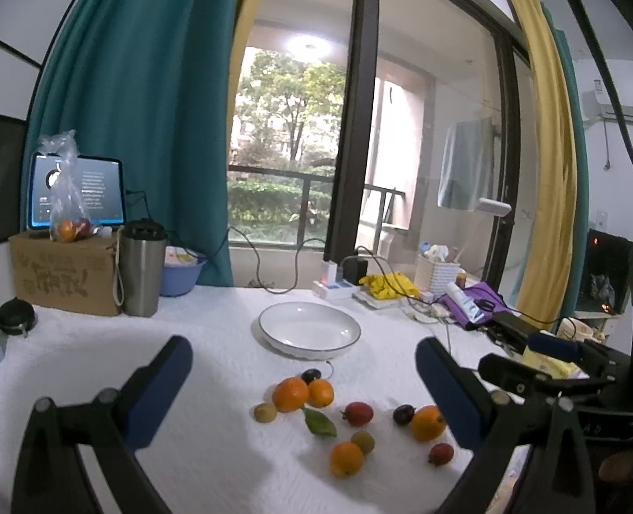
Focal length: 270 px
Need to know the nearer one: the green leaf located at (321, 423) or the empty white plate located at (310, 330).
green leaf

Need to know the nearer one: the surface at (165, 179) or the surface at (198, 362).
surface at (198, 362)

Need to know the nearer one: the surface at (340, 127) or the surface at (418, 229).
surface at (340, 127)

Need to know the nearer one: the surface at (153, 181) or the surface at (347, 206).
surface at (153, 181)

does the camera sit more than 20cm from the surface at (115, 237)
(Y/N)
Y.

